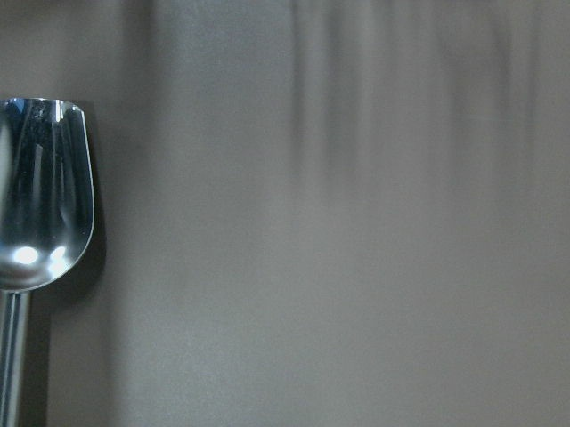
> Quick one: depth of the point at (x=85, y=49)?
~32.8 centimeters
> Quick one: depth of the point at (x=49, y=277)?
~29.1 centimeters
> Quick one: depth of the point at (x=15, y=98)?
~30.5 centimeters
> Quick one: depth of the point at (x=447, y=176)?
~38.8 centimeters
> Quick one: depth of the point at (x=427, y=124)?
~38.4 centimeters
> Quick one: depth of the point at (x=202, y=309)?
~34.7 centimeters
